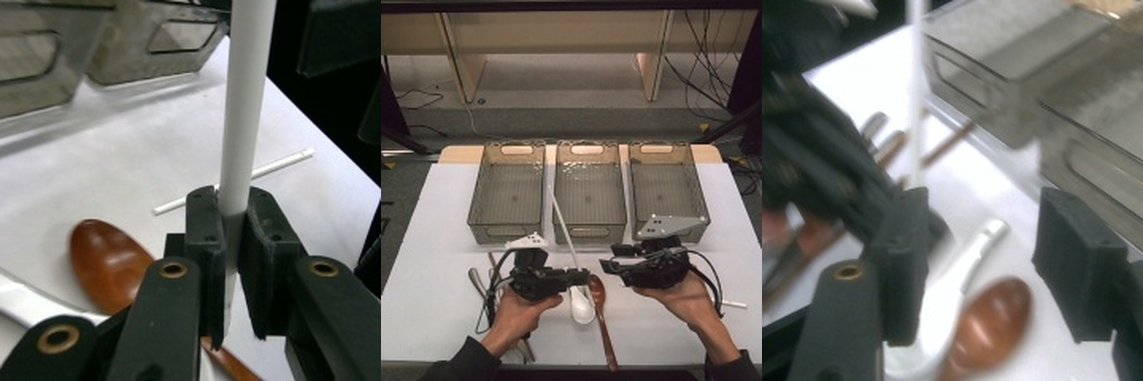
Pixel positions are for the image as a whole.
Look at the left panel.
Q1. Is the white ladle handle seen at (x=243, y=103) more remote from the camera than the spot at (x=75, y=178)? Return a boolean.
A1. False

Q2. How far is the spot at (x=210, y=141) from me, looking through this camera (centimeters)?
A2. 30.9 cm.

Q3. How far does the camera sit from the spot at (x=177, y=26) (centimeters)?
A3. Roughly 26.7 cm.

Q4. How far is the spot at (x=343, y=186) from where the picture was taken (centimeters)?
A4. The spot at (x=343, y=186) sits about 39.7 cm away.

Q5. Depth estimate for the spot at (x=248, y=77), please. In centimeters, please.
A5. About 7.2 cm.

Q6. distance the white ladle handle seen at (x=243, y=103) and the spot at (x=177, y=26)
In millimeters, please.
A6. Estimated: 221 mm.

